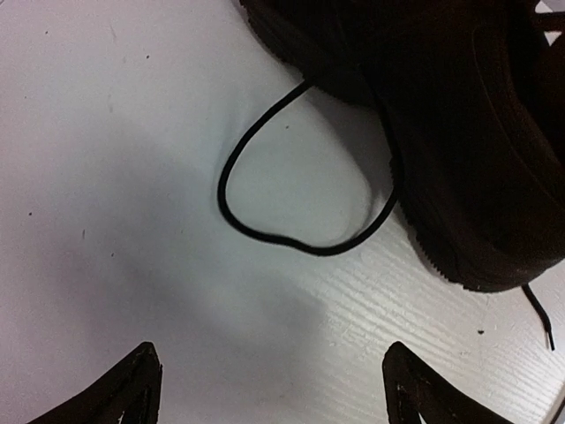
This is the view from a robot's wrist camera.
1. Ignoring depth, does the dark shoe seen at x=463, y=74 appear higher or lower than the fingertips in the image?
higher
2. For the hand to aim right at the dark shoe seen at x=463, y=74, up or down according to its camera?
up
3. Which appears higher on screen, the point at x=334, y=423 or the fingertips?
the fingertips
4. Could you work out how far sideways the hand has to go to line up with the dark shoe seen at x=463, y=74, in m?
right 0.063m
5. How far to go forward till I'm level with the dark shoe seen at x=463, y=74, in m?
0.030m
